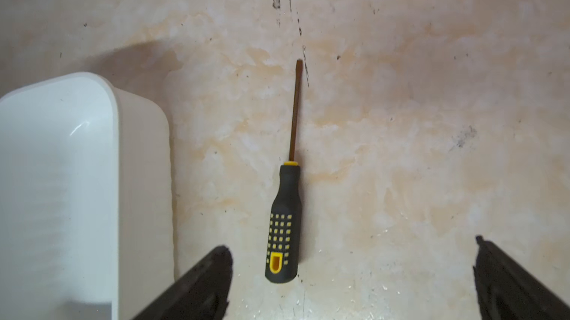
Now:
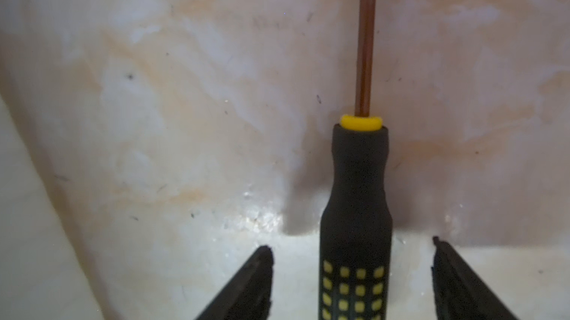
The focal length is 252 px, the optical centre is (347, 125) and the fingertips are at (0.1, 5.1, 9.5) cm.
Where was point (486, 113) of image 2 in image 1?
[338, 162]
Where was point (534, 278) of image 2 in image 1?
[369, 241]
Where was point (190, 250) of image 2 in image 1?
[220, 230]
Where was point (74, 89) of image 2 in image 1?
[195, 157]
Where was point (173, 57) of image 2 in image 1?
[232, 145]
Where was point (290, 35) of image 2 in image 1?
[271, 136]
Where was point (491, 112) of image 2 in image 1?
[340, 161]
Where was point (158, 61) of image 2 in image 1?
[226, 147]
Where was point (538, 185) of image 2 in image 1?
[361, 191]
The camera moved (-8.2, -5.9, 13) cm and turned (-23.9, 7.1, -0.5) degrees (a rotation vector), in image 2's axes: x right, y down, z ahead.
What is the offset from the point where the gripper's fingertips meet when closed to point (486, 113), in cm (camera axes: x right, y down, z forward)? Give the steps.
In image 1: (338, 162)
Lens distortion: small
With the camera's turn undone = (338, 162) rotated by (23.9, -7.1, 0.5) degrees = (305, 54)
Shift in x = 305 - 486 = -181 px
Pixels from centre = 305 - 347 = -42 px
Depth = (focal length · move right - pixels from centre · move ahead) / shift = (252 · (-8.2) - (-42) · 13) / (-181) = (-2066.4 - (-546)) / (-181) = -1520.4 / (-181) = 8.4 cm
Right of the camera = (x - centre x) · depth / focal length = (486 - 347) · 8.4 / 252 = 4.6 cm
Down from the camera = (y - centre y) · depth / focal length = (113 - 125) · 8.4 / 252 = -0.4 cm
Offset = (right, down, depth) - fingertips = (4.6, -0.4, 8.4) - (0.1, 5.1, 9.5) = (4.5, -5.5, -1.1) cm
Would the fingertips close on that exact spot? no
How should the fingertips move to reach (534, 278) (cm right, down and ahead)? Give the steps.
In image 1: (369, 241)
Lens distortion: small
With the camera's turn undone = (369, 241) rotated by (23.9, -7.1, 0.5) degrees = (336, 128)
Shift in x = 336 - 534 = -198 px
Pixels from centre = 336 - 347 = -11 px
Depth = (focal length · move right - pixels from centre · move ahead) / shift = (252 · (-8.2) - (-11) · 13) / (-198) = (-2066.4 - (-143)) / (-198) = -1923.4 / (-198) = 9.7 cm
Right of the camera ≈ 7.3 cm
Down from the camera ≈ 5.6 cm
Offset = (right, down, depth) - fingertips = (7.3, 5.6, 9.7) - (0.1, 5.1, 9.5) = (7.2, 0.5, 0.2) cm
Would the fingertips close on that exact spot? no
